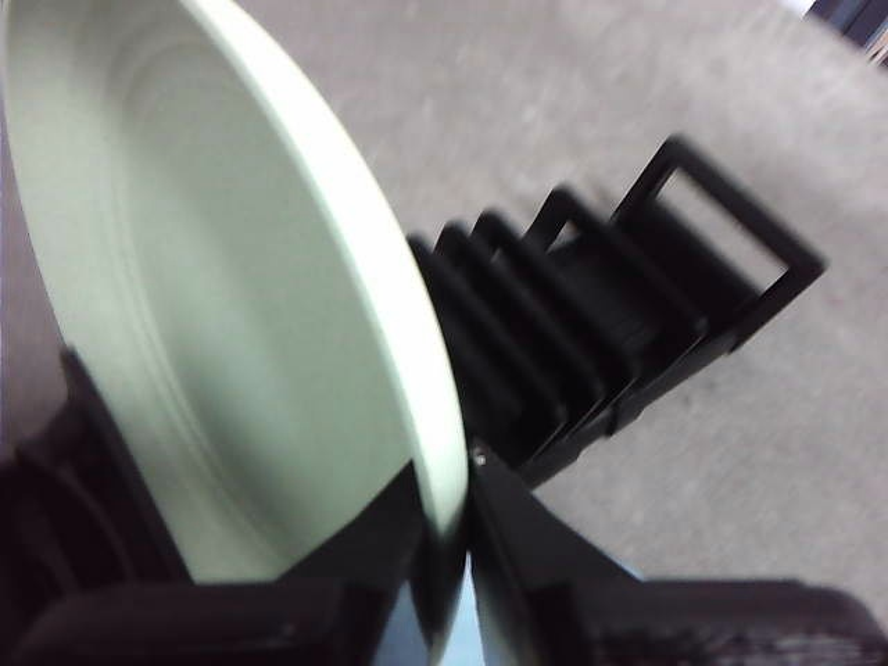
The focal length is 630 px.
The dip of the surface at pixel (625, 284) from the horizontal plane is 83 deg.
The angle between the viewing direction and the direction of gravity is 39 deg.
